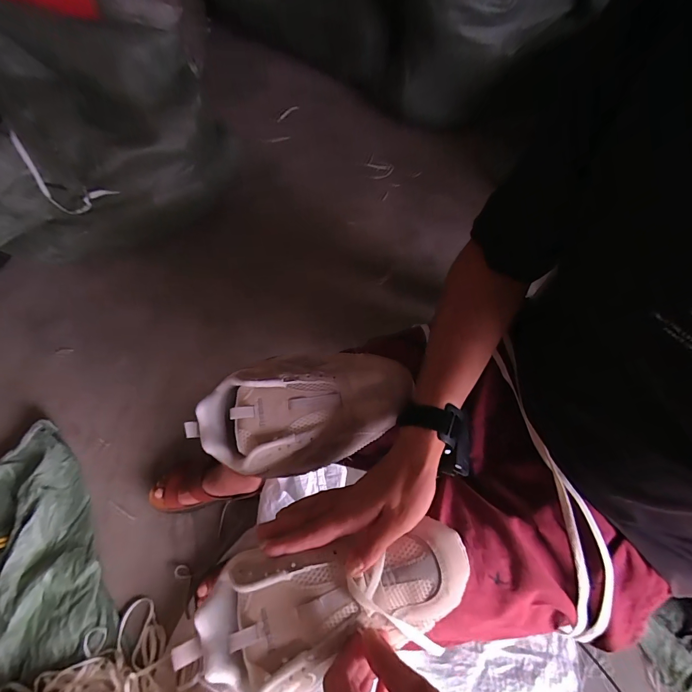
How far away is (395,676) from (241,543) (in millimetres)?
634

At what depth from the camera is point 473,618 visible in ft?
1.054

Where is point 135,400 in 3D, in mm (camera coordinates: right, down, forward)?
(-553, 144, 927)

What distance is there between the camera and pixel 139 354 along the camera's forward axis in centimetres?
97.3

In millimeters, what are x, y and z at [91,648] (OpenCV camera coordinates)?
(-510, 606, 709)

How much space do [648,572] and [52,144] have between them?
3.950 feet

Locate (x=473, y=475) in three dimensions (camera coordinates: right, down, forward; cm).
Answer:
(14.2, 14.4, 39.4)

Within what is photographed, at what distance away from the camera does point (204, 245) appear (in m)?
1.103

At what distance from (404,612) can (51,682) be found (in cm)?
83.3

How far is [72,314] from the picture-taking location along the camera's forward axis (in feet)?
3.459

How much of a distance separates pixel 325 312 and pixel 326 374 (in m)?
0.601

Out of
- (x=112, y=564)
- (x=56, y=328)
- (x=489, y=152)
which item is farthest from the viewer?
(x=489, y=152)

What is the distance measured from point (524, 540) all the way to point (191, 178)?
107.6cm

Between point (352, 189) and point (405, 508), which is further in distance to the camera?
point (352, 189)

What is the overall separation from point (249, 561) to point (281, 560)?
0.111 ft

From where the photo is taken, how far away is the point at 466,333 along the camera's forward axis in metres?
0.388

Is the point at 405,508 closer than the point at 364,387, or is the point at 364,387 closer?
the point at 405,508

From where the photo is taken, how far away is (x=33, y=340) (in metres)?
1.069

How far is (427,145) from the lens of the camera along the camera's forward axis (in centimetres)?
121.8

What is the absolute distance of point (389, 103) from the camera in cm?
108.7

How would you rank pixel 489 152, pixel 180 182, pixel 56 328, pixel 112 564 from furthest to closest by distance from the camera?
pixel 489 152 → pixel 56 328 → pixel 180 182 → pixel 112 564

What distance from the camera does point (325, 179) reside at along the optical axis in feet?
4.025

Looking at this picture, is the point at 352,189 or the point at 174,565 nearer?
the point at 174,565
